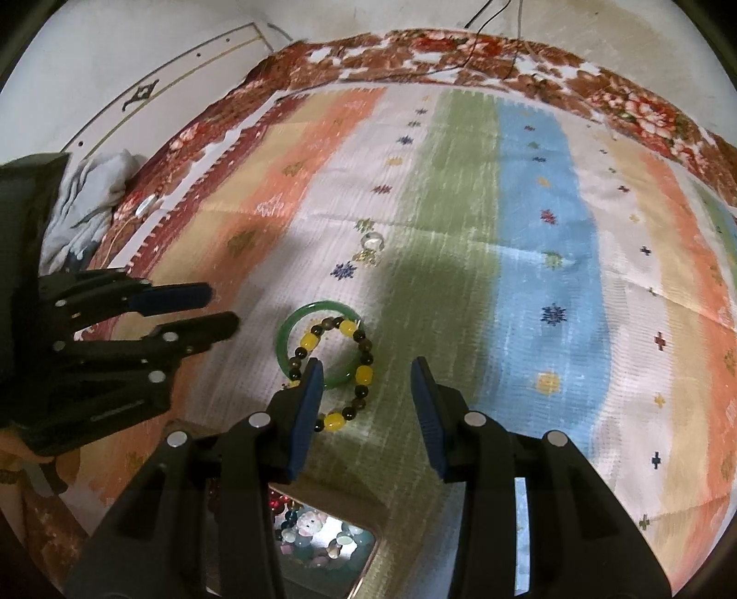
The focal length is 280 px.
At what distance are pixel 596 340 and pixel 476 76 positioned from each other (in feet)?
2.082

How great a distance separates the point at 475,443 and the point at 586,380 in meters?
0.174

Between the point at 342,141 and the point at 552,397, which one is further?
the point at 342,141

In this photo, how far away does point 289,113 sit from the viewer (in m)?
0.482

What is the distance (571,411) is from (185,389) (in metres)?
0.323

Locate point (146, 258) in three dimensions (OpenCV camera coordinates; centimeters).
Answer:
(-33.1, -5.9, 32.2)

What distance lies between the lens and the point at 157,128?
1.799 feet

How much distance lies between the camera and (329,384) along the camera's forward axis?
0.670 feet

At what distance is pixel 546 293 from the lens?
213 millimetres

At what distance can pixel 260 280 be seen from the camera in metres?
0.265

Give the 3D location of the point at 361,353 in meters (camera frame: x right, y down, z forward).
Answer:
(-0.005, 0.041, 0.206)

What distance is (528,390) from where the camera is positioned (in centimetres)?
17.8

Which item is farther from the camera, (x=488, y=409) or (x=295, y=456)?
(x=488, y=409)

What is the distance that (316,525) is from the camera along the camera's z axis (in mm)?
140

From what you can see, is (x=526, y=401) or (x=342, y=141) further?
(x=342, y=141)

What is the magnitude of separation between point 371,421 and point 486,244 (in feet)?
0.613

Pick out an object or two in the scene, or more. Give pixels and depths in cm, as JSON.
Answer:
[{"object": "striped blanket", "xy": [529, 194], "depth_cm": 27.4}]

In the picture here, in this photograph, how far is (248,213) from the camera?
325mm
